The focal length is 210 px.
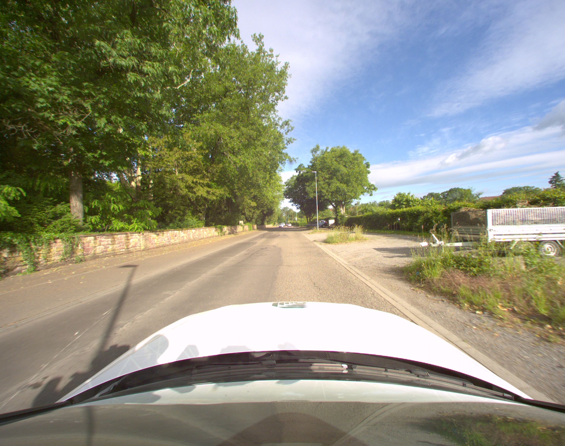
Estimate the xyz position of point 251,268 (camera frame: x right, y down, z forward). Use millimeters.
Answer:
(-1199, 1570, 7160)

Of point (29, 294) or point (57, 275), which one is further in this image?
point (57, 275)

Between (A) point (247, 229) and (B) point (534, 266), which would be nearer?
(B) point (534, 266)

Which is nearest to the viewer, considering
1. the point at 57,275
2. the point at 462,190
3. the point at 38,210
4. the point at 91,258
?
the point at 57,275

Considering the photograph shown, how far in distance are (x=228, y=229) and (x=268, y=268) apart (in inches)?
1034

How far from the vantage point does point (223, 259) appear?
29.7 feet

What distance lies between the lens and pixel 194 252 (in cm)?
1134

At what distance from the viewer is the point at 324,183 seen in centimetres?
3200

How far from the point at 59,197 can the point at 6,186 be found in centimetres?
281

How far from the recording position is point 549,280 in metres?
3.60

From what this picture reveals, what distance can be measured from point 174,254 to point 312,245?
810 centimetres

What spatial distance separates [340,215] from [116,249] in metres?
37.5

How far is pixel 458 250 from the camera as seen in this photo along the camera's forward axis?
4.71m

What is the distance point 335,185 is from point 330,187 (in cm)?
72

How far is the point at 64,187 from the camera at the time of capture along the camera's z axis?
32.3ft

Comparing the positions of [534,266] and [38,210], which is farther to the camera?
[38,210]

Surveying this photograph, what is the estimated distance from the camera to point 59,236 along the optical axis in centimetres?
825

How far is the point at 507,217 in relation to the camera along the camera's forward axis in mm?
6159

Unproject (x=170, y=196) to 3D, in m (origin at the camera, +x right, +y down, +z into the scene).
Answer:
(-11.17, -2.42, 20.40)

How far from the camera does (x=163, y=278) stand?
5.99 m

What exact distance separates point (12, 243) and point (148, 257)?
4.11 metres

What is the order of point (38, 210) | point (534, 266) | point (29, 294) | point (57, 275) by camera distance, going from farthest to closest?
point (38, 210), point (57, 275), point (29, 294), point (534, 266)

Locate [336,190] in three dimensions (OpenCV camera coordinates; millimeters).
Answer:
(7352, -4569, 31089)
